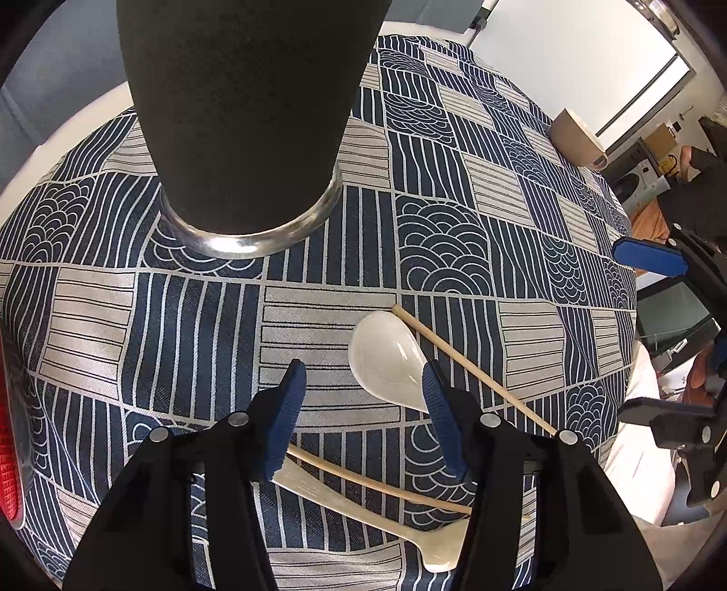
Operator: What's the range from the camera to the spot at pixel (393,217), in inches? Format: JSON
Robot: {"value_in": 6.9}
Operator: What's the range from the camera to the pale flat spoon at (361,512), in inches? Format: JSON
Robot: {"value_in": 4.3}
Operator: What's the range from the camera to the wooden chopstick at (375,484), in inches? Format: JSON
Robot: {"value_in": 4.6}
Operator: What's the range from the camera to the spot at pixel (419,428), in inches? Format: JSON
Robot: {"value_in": 5.3}
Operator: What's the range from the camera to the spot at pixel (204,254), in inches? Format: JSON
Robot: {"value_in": 5.2}
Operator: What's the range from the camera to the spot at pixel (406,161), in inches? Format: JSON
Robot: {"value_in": 7.7}
